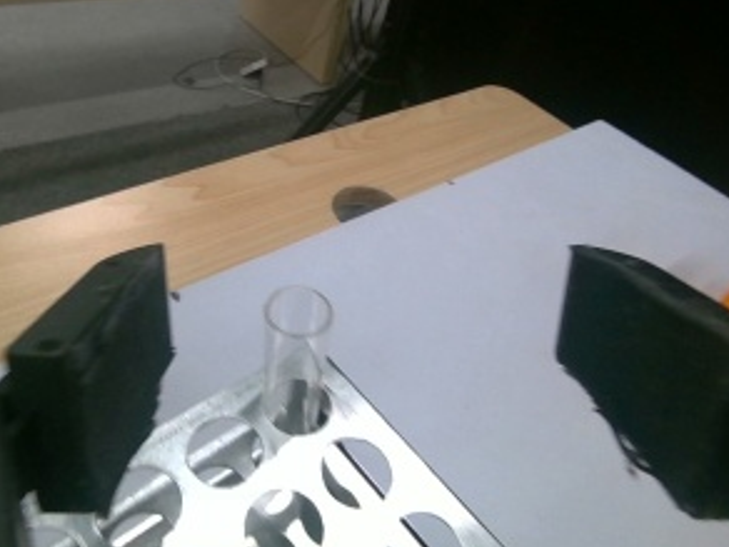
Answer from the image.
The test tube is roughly 0.6 in across.
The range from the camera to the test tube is 5.0 in.
